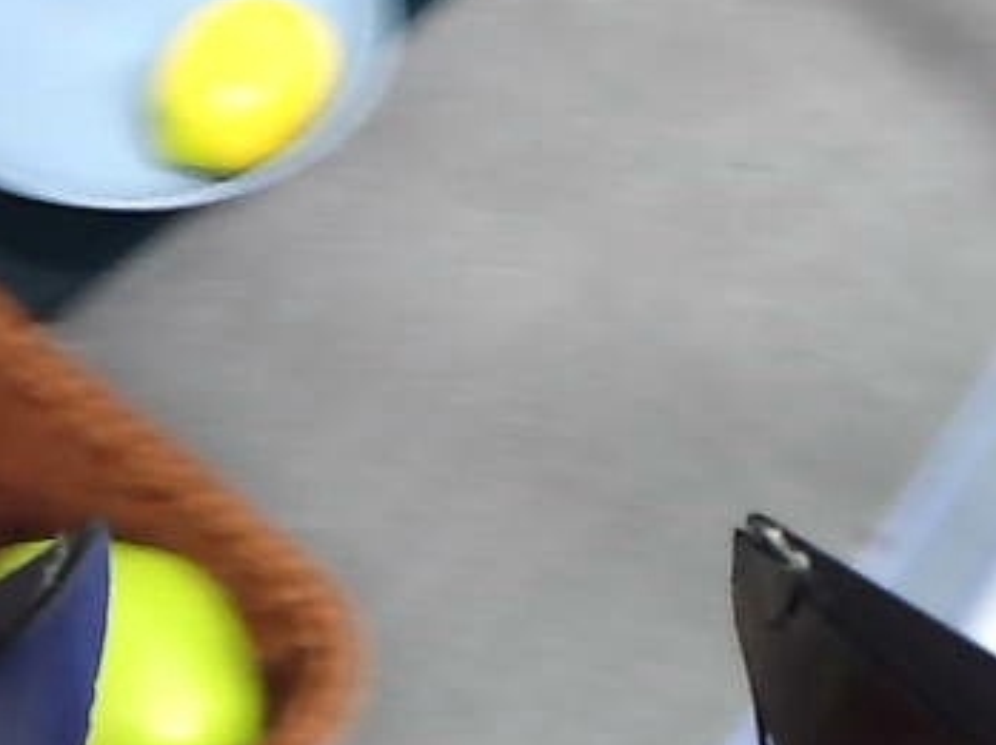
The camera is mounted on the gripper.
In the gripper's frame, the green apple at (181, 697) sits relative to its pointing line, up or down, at 6 inches down.
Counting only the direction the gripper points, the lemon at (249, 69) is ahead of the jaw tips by 14 inches.
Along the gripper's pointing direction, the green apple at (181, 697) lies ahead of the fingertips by 6 inches.
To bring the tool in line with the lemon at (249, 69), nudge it left.
